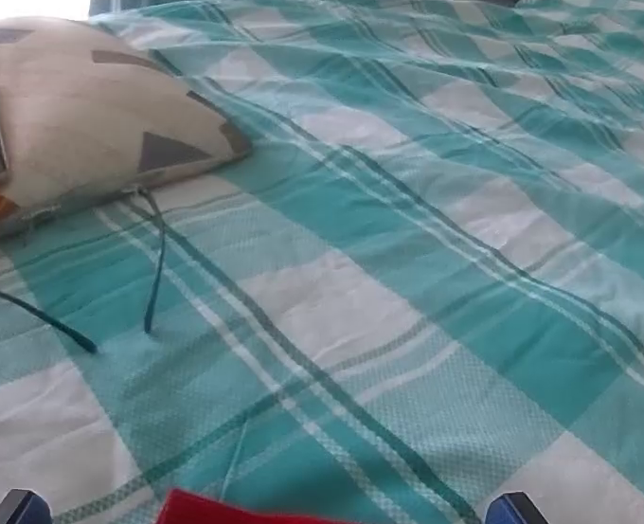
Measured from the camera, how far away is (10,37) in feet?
1.583

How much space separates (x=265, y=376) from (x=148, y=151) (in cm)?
21.8

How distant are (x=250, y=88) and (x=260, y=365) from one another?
0.378 metres

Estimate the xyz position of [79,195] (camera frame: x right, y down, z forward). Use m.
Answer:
(-0.163, -0.048, 0.372)

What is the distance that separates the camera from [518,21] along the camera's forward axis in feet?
3.737

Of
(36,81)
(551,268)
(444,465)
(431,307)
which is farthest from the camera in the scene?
(36,81)

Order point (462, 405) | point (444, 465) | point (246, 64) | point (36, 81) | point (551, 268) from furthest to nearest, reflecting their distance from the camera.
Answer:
point (246, 64) > point (36, 81) > point (551, 268) > point (462, 405) > point (444, 465)

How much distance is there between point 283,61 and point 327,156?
221 millimetres

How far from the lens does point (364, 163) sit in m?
0.460

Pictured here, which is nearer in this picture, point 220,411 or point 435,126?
point 220,411

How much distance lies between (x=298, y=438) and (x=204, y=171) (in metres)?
0.251

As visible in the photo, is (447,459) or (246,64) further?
(246,64)

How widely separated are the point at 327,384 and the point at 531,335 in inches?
4.98

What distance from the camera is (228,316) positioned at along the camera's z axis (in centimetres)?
30.2

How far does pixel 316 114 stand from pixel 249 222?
19.3 centimetres

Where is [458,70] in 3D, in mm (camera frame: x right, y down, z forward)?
(175, -245, 703)

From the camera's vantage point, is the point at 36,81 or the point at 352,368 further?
the point at 36,81

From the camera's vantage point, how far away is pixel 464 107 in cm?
60.4

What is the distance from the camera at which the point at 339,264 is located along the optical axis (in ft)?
1.157

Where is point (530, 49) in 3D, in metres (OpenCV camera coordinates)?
(0.376, -0.386, 0.956)

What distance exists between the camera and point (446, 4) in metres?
1.091

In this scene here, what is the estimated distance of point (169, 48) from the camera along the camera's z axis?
638 millimetres

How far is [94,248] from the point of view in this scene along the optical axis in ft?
1.123
